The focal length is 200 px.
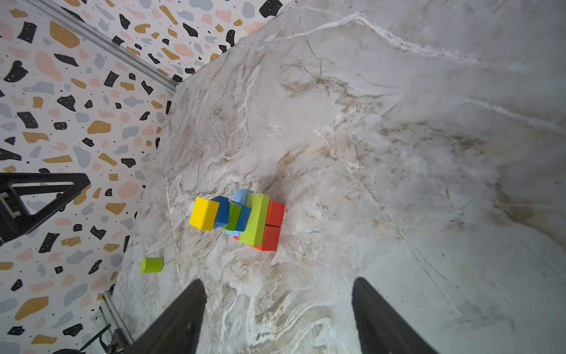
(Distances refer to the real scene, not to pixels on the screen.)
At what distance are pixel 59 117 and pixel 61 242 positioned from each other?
0.345 m

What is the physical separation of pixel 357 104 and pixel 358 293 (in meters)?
0.222

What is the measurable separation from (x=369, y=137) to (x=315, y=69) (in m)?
0.153

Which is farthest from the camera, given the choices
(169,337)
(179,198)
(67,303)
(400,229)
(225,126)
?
(67,303)

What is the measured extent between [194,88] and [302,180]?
0.546 metres

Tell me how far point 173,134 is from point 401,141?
642 mm

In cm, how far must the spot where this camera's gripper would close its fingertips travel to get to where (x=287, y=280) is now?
17.0

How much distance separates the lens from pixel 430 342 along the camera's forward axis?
15.5cm

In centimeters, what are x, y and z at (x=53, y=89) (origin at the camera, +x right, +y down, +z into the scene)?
(-65.6, -23.5, 57.6)

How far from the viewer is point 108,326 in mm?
511

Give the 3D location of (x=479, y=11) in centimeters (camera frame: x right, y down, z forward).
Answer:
(19.8, -15.2, 19.6)

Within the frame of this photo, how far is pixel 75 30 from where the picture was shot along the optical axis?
596 millimetres

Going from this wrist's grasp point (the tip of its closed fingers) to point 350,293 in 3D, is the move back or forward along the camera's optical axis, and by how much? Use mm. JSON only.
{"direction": "forward", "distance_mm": 105}

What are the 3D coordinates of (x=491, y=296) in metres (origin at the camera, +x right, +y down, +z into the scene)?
(0.153, 0.081, 0.143)

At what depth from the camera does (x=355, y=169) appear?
0.759 ft

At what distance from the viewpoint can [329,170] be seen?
253 millimetres

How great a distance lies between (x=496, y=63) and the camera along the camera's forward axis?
0.579ft

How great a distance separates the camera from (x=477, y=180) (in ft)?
0.537

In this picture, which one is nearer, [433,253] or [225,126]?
[433,253]

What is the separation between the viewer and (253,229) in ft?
0.804

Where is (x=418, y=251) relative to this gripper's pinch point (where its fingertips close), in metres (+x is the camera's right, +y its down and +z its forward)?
(0.124, 0.013, 0.081)

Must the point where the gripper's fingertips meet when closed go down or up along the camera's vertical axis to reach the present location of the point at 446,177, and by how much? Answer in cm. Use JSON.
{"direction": "up", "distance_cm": 4.9}

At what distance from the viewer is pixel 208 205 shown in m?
0.216

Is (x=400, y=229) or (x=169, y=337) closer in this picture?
(x=169, y=337)

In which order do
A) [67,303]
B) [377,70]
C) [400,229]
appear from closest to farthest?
[400,229] → [377,70] → [67,303]

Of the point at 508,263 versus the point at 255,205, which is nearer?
the point at 508,263

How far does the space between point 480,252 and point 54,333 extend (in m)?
0.986
